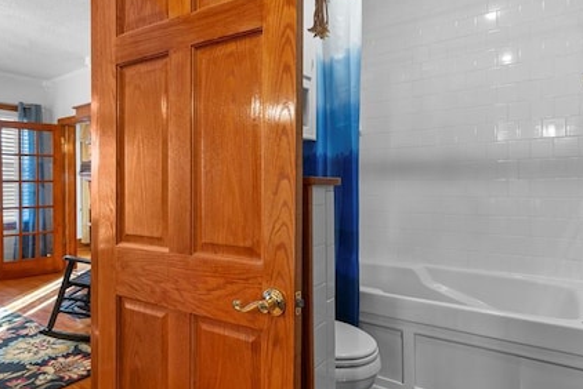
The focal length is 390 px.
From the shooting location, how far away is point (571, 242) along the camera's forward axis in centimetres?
228

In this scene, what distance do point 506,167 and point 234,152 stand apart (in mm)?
2074

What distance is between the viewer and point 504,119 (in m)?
2.49

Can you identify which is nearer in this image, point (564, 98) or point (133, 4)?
point (133, 4)

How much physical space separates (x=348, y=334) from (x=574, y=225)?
60.3 inches

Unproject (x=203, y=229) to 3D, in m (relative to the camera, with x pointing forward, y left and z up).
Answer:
(1.15, 0.26, -0.10)

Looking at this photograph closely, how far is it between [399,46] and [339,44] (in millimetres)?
1003

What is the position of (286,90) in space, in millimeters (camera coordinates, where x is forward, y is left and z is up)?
(984, 12, 267)

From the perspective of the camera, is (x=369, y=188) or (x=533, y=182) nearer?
(x=533, y=182)

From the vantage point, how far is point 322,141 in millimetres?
2068

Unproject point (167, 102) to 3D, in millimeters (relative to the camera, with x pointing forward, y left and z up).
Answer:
(1211, 389, 289)

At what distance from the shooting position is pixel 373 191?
3.02 m

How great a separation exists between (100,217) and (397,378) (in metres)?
1.74

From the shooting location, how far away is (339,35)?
211 cm

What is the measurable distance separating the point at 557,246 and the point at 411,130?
118cm

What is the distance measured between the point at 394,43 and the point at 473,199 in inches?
50.8

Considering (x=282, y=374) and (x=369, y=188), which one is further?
(x=369, y=188)

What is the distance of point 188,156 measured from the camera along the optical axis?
116 cm

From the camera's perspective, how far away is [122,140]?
134 cm

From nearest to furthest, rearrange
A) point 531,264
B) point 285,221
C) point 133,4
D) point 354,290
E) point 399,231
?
point 285,221 < point 133,4 < point 354,290 < point 531,264 < point 399,231

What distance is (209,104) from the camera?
1.13m

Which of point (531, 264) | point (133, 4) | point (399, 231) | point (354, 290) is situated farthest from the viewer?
point (399, 231)

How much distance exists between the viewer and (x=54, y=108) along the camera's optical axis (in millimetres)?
5107
